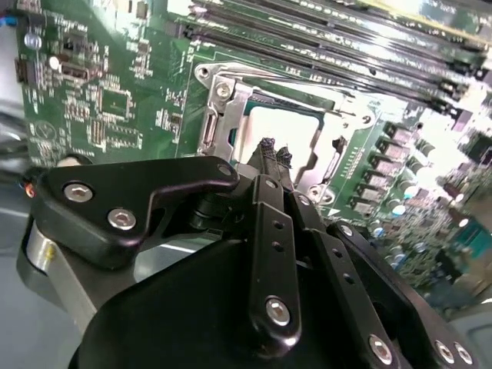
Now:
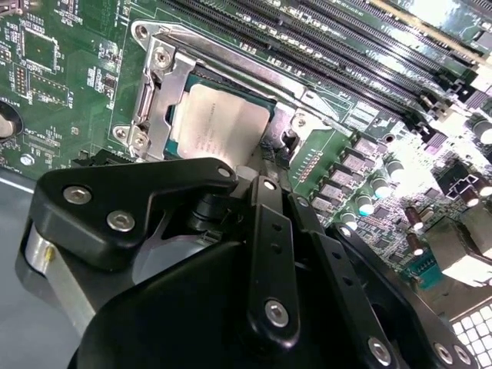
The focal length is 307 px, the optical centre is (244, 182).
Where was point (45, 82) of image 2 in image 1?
[118, 130]
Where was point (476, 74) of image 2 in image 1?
[484, 58]
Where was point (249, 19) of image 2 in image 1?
[292, 48]
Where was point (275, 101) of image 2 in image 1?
[322, 111]
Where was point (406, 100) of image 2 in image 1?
[429, 90]
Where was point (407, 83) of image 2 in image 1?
[428, 76]
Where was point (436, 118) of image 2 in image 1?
[459, 99]
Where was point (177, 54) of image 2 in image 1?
[237, 85]
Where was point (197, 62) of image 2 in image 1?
[253, 89]
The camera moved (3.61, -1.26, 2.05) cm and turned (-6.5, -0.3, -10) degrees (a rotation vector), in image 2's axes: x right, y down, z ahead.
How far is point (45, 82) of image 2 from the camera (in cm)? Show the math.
In image 1: (118, 130)
Lens distortion: small
Corrected for the turn = (118, 130) rotated by (6.5, 0.3, 10) degrees = (130, 72)
Disparity in x = 130 - 45 = 85 px
Pixels from centre = 130 - 244 = -114 px
Depth = (focal length · move right - pixels from centre · move ahead) / disparity = (307 · 3.61 - (-114) · 2.05) / 85 = (1108.27 - (-233.7)) / 85 = 1341.97 / 85 = 15.8 cm
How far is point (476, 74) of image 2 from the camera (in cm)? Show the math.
In image 1: (484, 58)
Lens distortion: small
Corrected for the turn = (484, 58) rotated by (6.5, 0.3, 10) degrees = (520, 62)
Disparity in x = 520 - 476 = 44 px
Pixels from centre = 520 - 244 = 276 px
Depth = (focal length · move right - pixels from centre · move ahead) / disparity = (307 · 3.61 - 276 · 2.05) / 44 = (1108.27 - 565.8) / 44 = 542.47 / 44 = 12.3 cm
